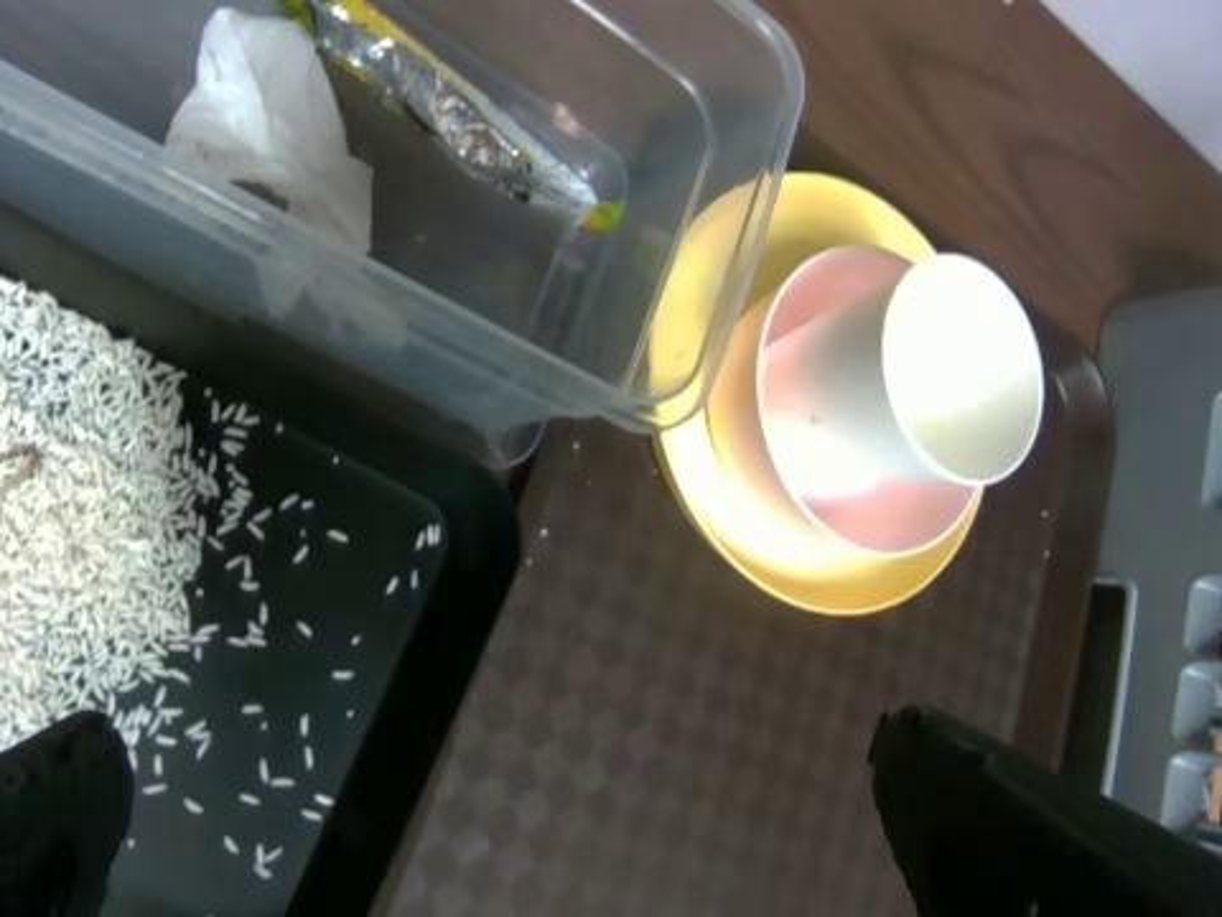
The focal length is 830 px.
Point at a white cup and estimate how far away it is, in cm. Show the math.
Pixel: (910, 398)
Endpoints: (762, 370), (1042, 370)
Apparent size = 1042 - 762 = 280 px
Real size ≈ 9.7 cm
Distance = focal length · real size / apparent size = 830 · 9.7 / 280 = 28.8 cm
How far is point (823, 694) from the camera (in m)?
0.350
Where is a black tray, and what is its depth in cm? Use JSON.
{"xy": [390, 485], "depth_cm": 28.5}
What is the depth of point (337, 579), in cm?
27.4
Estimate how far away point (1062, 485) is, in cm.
42.3
